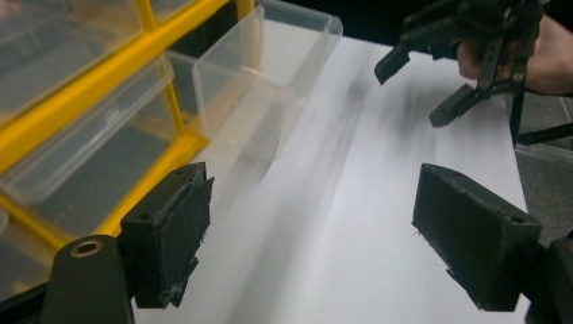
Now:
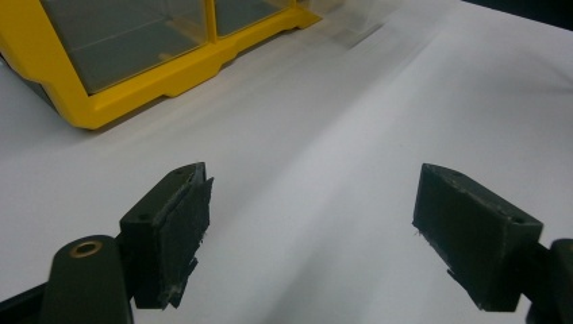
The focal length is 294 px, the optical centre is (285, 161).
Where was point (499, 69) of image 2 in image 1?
[434, 151]
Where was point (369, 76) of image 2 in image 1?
[298, 215]
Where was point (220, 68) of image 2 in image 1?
hidden
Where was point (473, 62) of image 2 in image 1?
[407, 148]
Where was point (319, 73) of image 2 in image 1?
[235, 232]
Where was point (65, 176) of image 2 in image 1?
out of view
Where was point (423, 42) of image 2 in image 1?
[349, 128]
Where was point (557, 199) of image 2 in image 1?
out of view
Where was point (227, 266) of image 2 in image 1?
out of view
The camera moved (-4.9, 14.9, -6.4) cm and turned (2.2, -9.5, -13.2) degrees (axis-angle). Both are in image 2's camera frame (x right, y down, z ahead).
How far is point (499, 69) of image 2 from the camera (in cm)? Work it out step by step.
Match in image 1: (434, 151)
Lens distortion: small
Without the rotation = (434, 151) rotated by (-2.2, 9.5, 13.2) degrees = (498, 206)
Shift in y = 206 - 69 = 137 px
Pixels from centre = 206 - 161 = 45 px
Depth = (focal length · move down - pixels from centre · move ahead) / shift = (294 · 14.9 - 45 · (-6.4)) / 137 = (4380.6 - (-288)) / 137 = 4668.6 / 137 = 34.1 cm
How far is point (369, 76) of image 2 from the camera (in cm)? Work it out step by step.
Match in image 1: (298, 215)
Lens distortion: small
Without the rotation = (298, 215) rotated by (-2.2, 9.5, 13.2) degrees = (333, 235)
Shift in y = 235 - 76 = 159 px
Pixels from centre = 235 - 161 = 74 px
Depth = (focal length · move down - pixels from centre · move ahead) / shift = (294 · 14.9 - 74 · (-6.4)) / 159 = (4380.6 - (-473.6)) / 159 = 4854.2 / 159 = 30.5 cm
